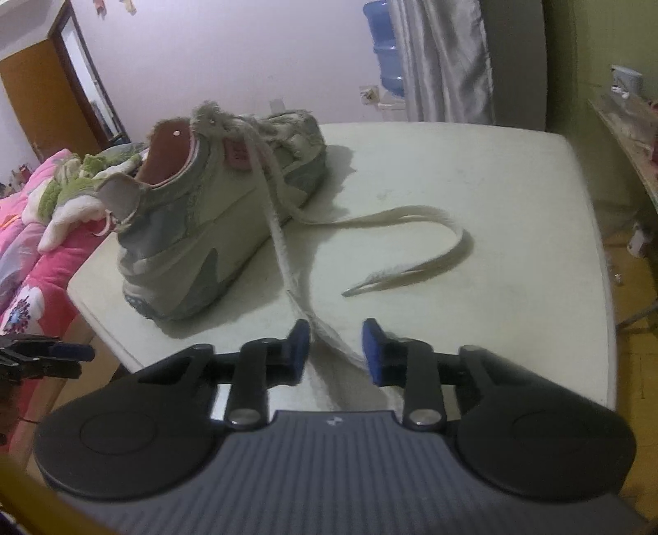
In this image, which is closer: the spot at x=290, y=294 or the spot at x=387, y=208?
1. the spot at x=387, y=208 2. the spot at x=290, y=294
2

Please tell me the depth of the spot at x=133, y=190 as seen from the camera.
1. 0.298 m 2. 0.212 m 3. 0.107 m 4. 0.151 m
4

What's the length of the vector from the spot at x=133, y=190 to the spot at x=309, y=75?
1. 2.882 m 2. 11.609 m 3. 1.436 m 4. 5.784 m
3

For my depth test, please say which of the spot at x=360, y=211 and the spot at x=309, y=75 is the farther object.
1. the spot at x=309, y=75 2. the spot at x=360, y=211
1

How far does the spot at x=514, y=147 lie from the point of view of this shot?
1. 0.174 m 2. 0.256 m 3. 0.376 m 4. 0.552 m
2

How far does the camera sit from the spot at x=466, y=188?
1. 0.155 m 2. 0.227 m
2

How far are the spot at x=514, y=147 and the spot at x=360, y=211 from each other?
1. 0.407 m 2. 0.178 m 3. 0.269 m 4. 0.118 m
2

